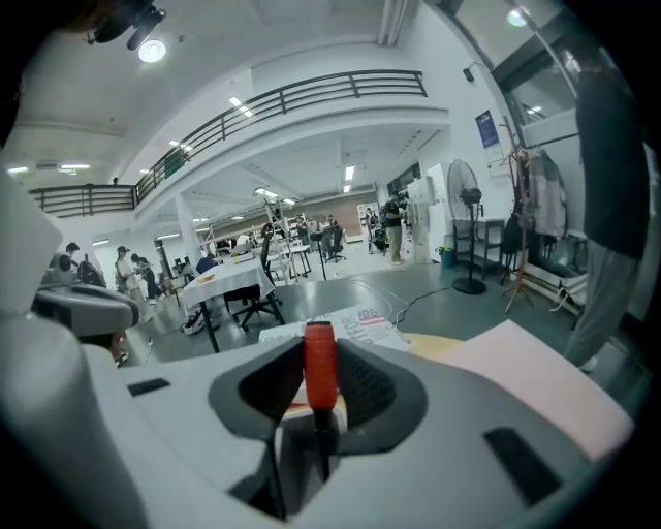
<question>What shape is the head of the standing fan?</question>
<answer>Round</answer>
<question>I'd like the distance from the camera to pixel (189,249). No need to be exact. Answer in a sentence.</question>
<answer>The z-distance from the camera to pixel (189,249) is 2.8 m.</answer>
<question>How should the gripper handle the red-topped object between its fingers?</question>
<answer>Keep a steady, moderate squeeze on both sides so it doesn't slip or tilt.</answer>
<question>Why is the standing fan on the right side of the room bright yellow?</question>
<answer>It isn't yellow; it's dark.</answer>
<question>What depth does the camera see pixel (437,166) at? No need to be exact. Answer in a sentence.</question>
<answer>Pixel (437,166) sits 2.0 m from the camera.</answer>
<question>What distance is pixel (238,265) from the camera at? No need to be exact. Answer in a sentence.</question>
<answer>Pixel (238,265) appears at a camera distance of 1.5 m.</answer>
<question>How far back from the red handle at (318,367) is pixel (241,188) along the optical axis? No need to be exact. Answer in a sentence.</question>
<answer>Relative to the red handle at (318,367), pixel (241,188) is further back by 3.8 m.</answer>
